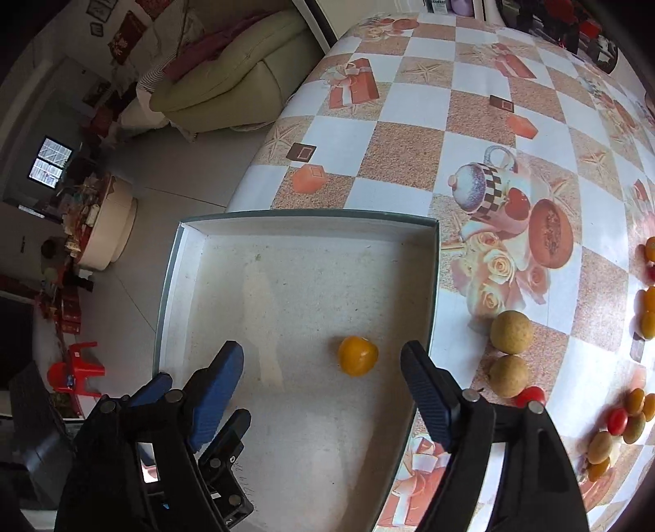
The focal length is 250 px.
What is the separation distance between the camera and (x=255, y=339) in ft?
0.602

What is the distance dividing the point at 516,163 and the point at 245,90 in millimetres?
960

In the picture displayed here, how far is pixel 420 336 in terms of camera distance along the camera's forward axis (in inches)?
5.64

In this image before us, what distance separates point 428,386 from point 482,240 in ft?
0.367

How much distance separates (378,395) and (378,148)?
18.7 centimetres

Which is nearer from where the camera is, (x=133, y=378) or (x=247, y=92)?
(x=247, y=92)

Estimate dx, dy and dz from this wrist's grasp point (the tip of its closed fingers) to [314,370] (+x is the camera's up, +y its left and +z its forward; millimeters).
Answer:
(-24, 6, 33)

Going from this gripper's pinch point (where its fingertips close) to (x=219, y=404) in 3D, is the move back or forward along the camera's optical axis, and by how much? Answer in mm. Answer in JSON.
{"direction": "back", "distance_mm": 49}

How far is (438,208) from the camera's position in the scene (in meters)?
0.157

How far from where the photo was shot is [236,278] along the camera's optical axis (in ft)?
0.663

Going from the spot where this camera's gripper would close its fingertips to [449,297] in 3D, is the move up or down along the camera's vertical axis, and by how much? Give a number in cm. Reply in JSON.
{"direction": "up", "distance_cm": 2.5}

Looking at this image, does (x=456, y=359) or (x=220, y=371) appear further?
(x=456, y=359)

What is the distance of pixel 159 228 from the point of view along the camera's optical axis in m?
1.306

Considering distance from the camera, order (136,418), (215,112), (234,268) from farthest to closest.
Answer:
(215,112), (234,268), (136,418)

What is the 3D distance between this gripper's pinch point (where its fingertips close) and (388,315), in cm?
5.0

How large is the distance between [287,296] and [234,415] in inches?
3.69

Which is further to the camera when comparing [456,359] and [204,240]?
[204,240]

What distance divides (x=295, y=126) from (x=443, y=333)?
0.228m

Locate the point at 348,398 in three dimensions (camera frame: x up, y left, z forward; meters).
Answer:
(-0.077, -0.018, 0.150)

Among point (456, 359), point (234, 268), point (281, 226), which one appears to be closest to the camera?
point (456, 359)

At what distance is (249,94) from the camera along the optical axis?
74.2cm

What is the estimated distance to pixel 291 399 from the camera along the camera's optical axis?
0.534 ft

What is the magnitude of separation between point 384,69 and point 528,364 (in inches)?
12.18

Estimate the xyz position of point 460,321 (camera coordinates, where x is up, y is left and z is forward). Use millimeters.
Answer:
(-26, -86, 138)

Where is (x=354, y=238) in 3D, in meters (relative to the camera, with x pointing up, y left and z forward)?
(0.028, -0.023, 0.171)

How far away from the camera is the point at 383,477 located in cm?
12.8

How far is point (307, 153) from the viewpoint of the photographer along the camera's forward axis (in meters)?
0.208
